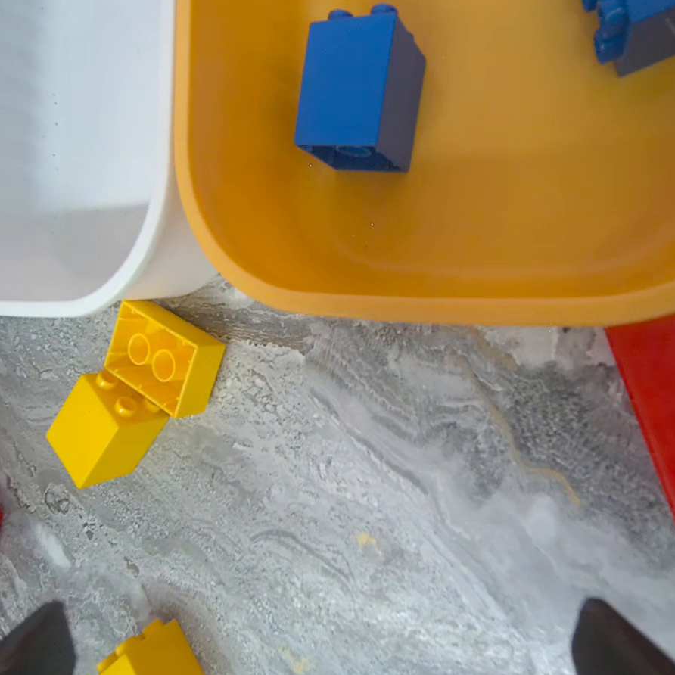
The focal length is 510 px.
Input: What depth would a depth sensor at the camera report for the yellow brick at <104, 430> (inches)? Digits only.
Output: 8.8
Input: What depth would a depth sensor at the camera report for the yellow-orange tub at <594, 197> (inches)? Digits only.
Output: 6.4
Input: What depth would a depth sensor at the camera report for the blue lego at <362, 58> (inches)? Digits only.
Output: 6.4
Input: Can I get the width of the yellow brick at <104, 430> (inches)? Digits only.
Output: 1.7
